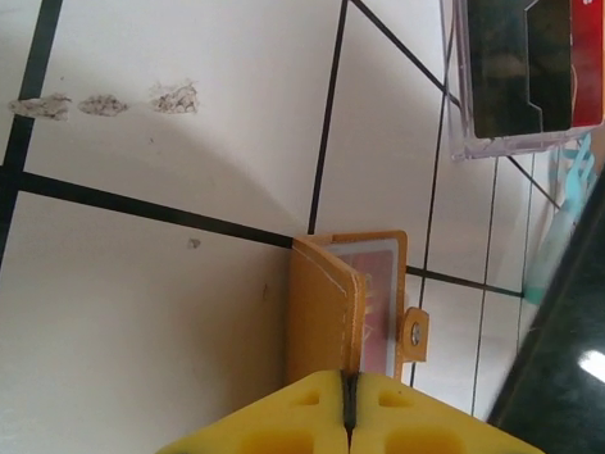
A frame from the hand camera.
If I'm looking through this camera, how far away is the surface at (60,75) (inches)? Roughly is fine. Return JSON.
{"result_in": 4}
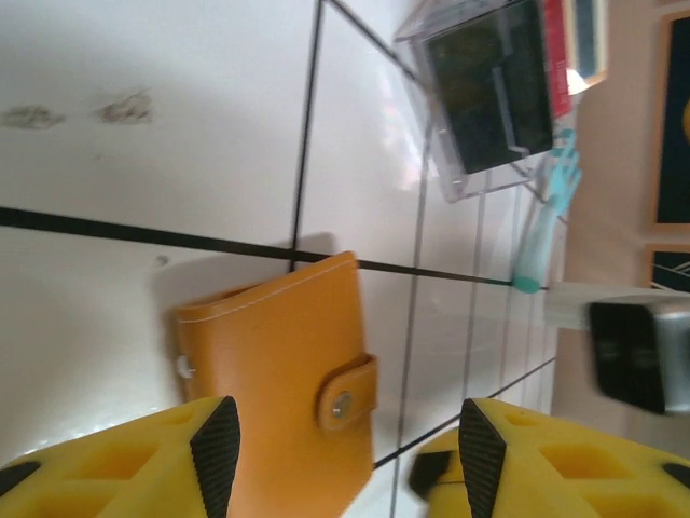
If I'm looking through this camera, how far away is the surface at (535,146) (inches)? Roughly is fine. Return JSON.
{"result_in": 9}
